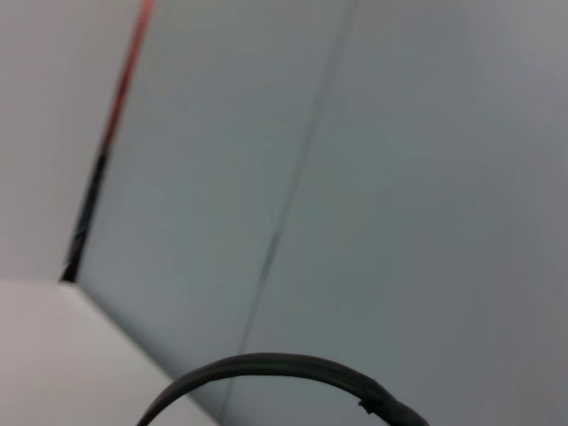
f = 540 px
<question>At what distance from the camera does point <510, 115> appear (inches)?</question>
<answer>~15.6 inches</answer>
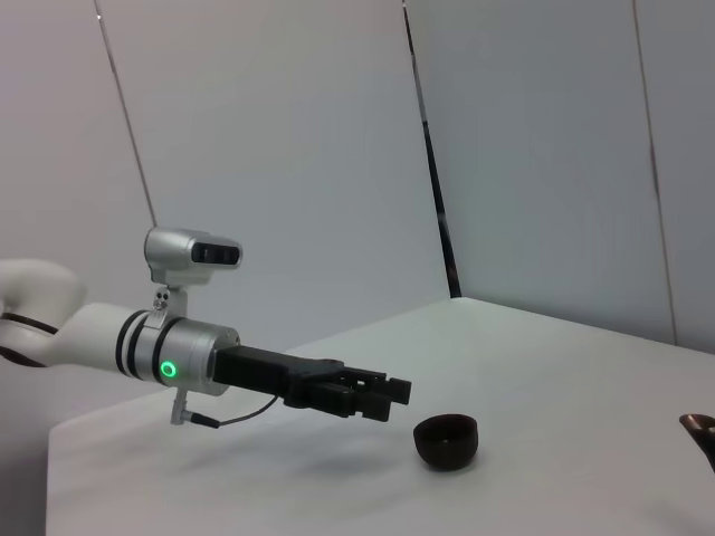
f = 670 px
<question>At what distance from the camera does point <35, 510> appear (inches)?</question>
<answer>~32.1 inches</answer>
